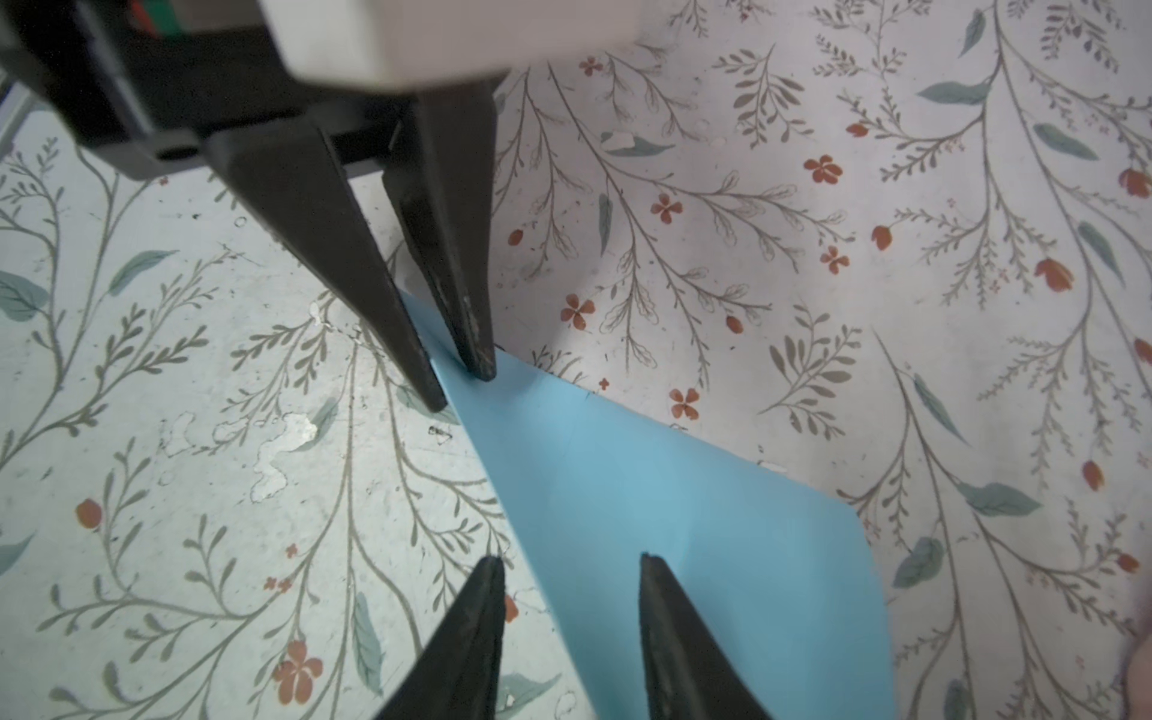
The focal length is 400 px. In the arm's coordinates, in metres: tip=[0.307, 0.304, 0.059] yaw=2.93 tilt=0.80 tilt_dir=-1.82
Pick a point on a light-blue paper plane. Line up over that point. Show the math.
Light-blue paper plane: pixel (609, 486)
Where the gripper would land: (565, 555)
Error right in the picture ≈ 0.016 m
Error up in the picture ≈ 0.021 m
Picture right, in the arm's axes = (cos(yaw), sin(yaw)) = (cos(2.93), sin(2.93)) = (-0.978, 0.210)
Picture up, in the arm's axes = (-sin(yaw), cos(yaw)) = (-0.210, -0.978)
Move = error right · picture right + error up · picture up = 0.016 · (-0.978, 0.210) + 0.021 · (-0.210, -0.978) = (-0.020, -0.017) m
New position = tip + move = (0.307, 0.304) + (-0.020, -0.017) = (0.287, 0.287) m
Distance to move = √((-0.020)² + (-0.017)²) = 0.026 m
Lined up to begin with (within 0.02 m)? 0.026 ≥ 0.02, so no
